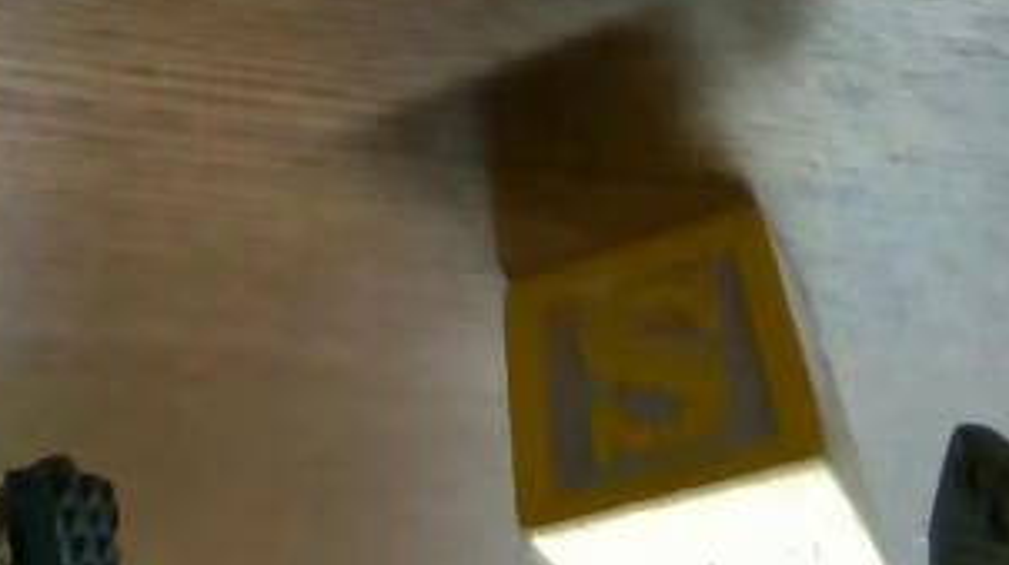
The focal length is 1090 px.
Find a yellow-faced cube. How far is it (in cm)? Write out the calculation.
Pixel: (679, 496)
Endpoints: (518, 490), (817, 395)
Size in the image = sqrt((817 - 518)^2 + (490 - 395)^2) = 314 px
Real size: about 3.0 cm
Distance from the camera = focal length * real size / size in the image = 1090 * 3.0 / 314 = 10.4 cm
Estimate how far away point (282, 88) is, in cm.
10.0
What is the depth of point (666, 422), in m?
0.101
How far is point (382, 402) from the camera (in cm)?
14.0
